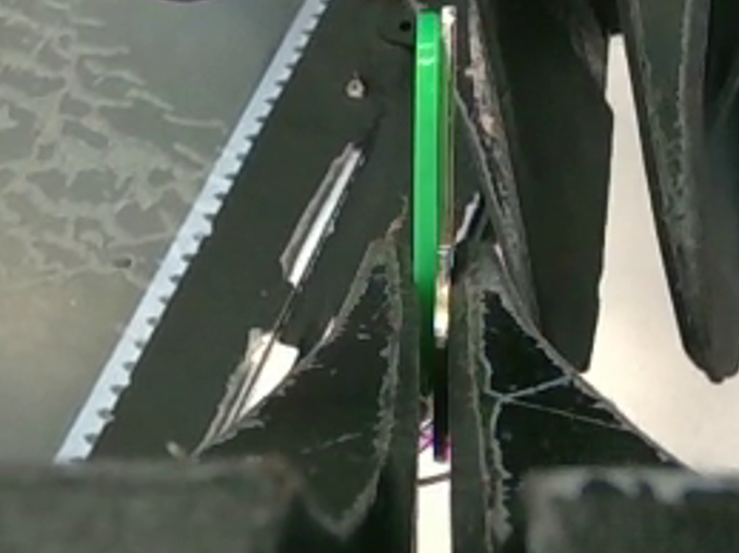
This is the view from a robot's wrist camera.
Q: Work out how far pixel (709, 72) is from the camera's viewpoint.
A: Pixel (709, 72) sits about 17.2 cm away.
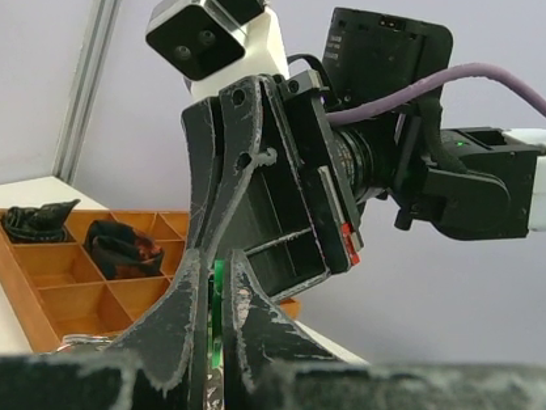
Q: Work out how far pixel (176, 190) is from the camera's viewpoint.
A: Pixel (176, 190) sits about 87.4 cm away.
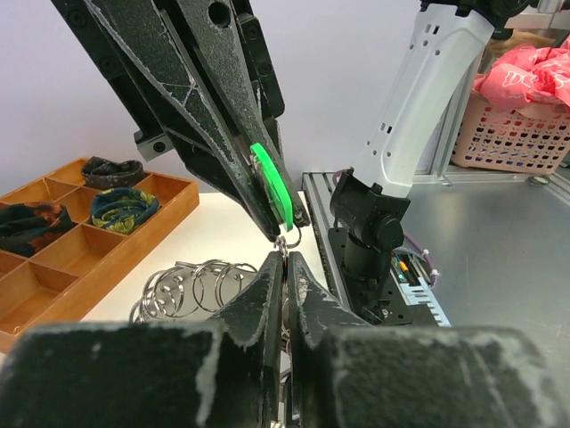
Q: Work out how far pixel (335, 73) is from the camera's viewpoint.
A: Pixel (335, 73) sits about 64.2 cm away.
